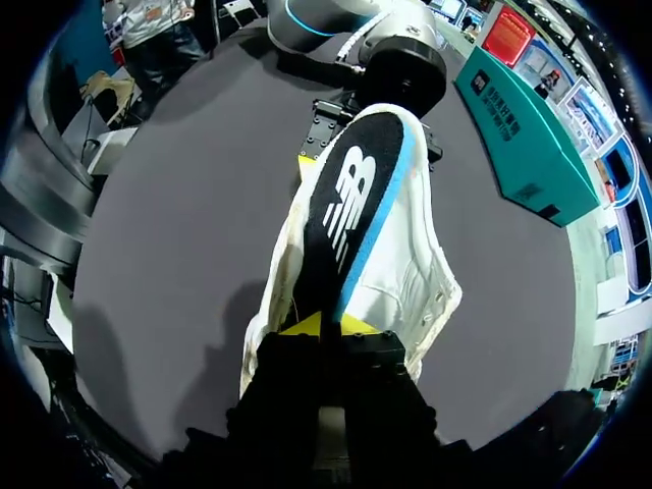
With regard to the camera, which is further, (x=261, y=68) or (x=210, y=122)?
(x=261, y=68)

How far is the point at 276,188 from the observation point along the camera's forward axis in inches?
8.43

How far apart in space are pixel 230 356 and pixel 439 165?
33.3 cm

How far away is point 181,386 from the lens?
13.0 cm

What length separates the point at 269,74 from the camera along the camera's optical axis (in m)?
0.289

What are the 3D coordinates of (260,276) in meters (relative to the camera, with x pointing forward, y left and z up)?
(0.182, 0.062, -0.037)

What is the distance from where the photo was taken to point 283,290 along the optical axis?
0.374 feet

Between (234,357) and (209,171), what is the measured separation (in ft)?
0.639

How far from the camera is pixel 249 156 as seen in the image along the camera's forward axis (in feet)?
0.733

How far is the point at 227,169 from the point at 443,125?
1.128 ft

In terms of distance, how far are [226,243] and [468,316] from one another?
0.876 feet

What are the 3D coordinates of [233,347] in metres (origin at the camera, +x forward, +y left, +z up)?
(0.156, 0.084, -0.099)

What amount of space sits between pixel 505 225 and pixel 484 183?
0.243 ft

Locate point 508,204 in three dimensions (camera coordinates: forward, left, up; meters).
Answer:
(0.269, -0.299, 0.051)

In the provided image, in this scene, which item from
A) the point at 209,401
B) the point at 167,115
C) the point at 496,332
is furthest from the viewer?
the point at 167,115

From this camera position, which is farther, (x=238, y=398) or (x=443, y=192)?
(x=443, y=192)

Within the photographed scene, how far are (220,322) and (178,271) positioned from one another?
6.5 cm

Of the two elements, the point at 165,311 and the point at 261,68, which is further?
the point at 261,68

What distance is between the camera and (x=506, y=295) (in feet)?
0.692

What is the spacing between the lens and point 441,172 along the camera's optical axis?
0.850ft

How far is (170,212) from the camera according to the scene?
0.614 ft

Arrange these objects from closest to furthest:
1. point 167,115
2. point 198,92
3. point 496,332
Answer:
point 496,332
point 167,115
point 198,92

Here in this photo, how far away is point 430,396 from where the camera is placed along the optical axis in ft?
0.523
